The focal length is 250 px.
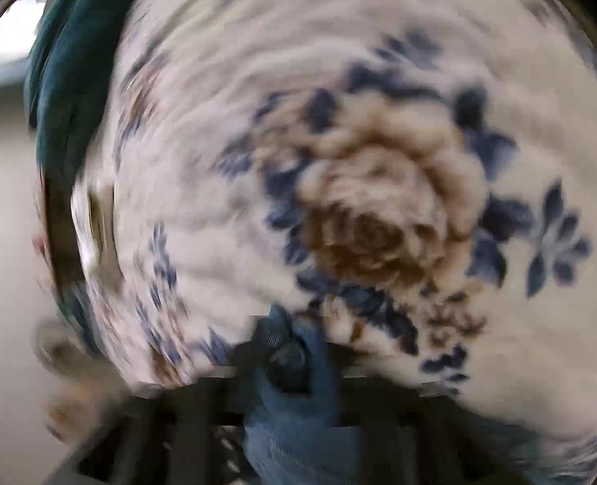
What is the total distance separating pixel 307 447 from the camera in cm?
6.0

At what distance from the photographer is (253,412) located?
7.2cm

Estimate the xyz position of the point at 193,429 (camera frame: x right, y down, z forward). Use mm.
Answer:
(-29, 53, 51)

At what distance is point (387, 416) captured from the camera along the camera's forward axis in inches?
2.34

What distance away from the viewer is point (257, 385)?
80mm

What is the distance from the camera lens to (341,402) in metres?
0.071

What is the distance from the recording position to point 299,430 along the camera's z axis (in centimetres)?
6.5

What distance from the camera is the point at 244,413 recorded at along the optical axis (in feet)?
0.233

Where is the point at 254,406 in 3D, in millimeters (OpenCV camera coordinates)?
(-15, 58, 73)

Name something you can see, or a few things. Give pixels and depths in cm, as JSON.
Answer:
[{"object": "denim", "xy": [301, 430], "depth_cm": 6.5}]

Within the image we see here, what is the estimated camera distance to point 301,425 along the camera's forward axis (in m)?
0.067
